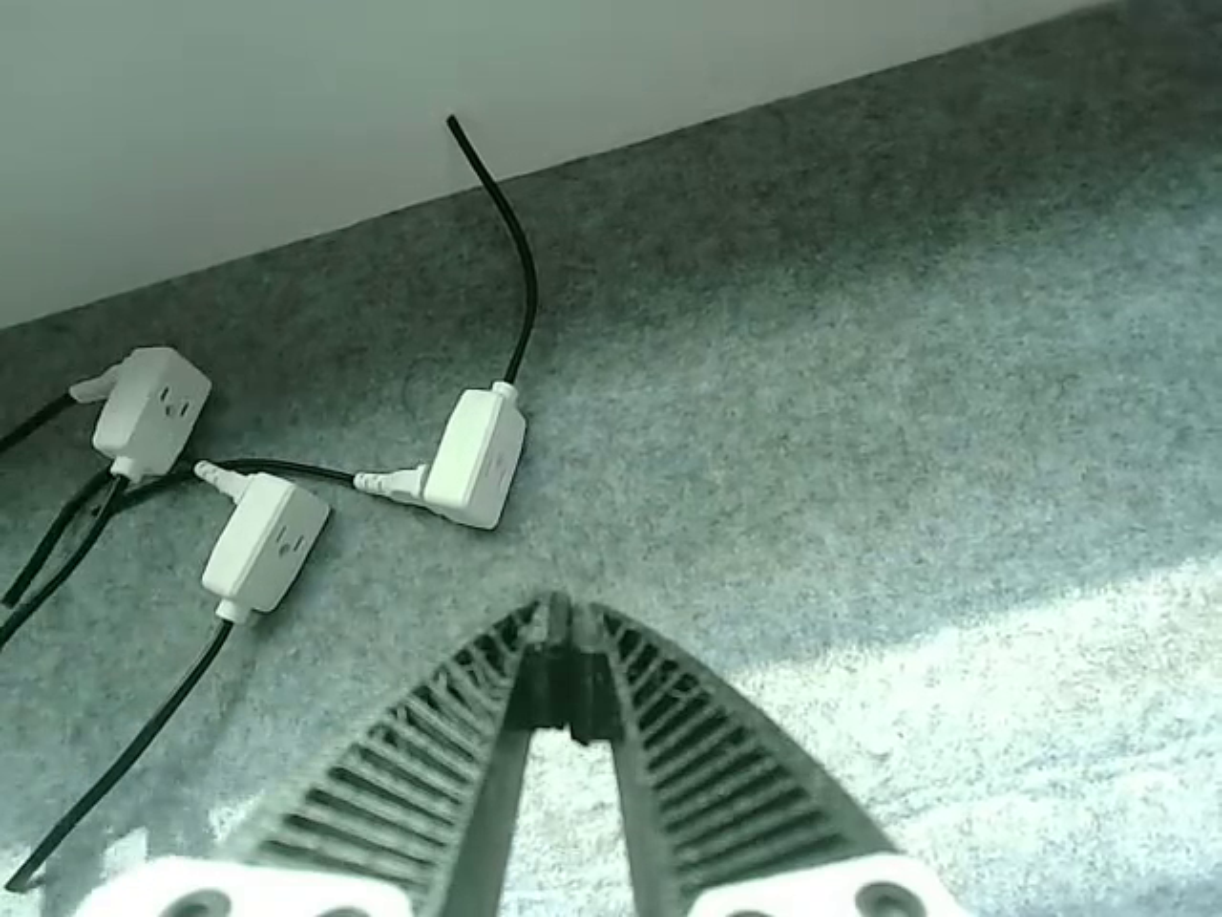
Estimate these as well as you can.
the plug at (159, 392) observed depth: 14.3 inches
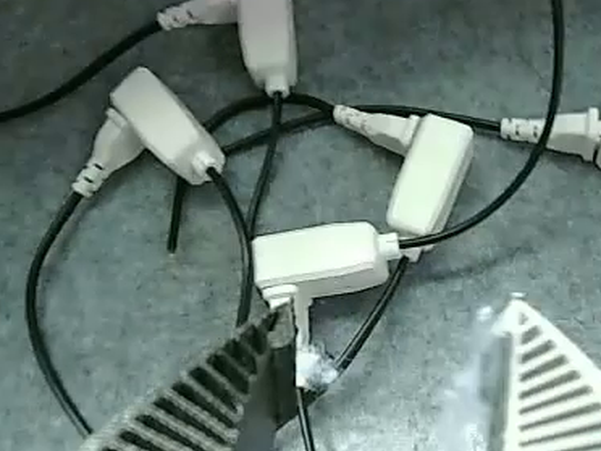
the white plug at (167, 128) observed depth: 11.8 inches
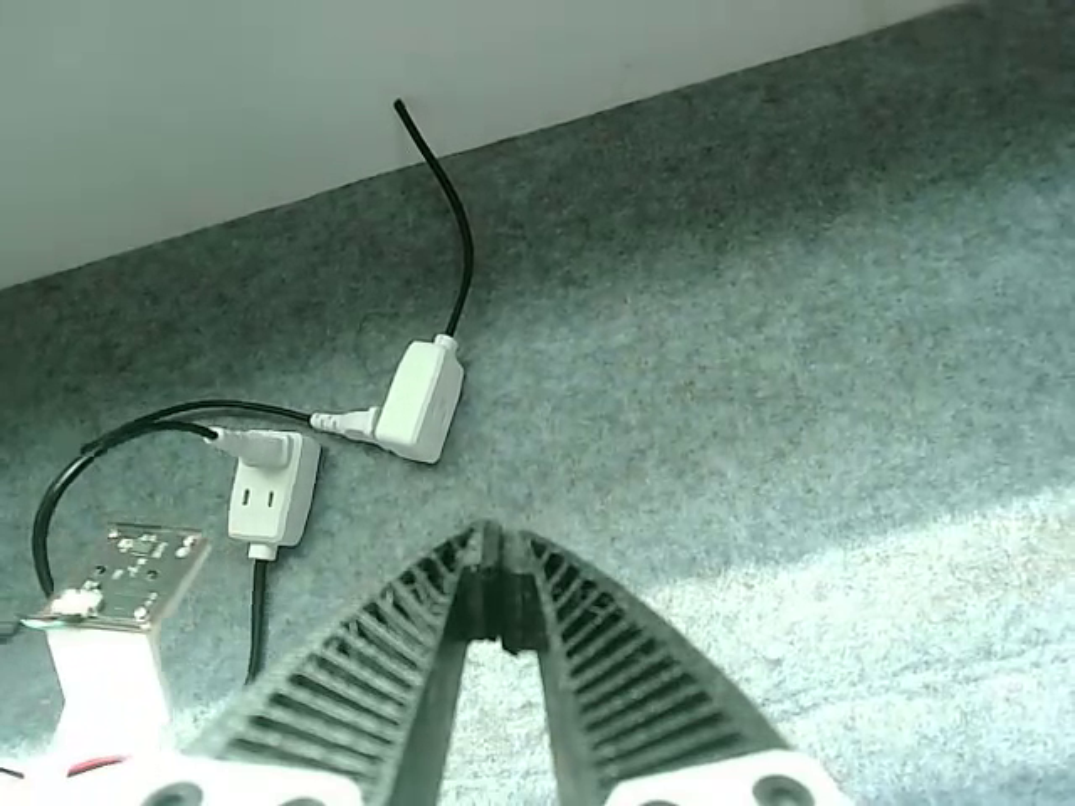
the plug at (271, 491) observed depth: 13.2 inches
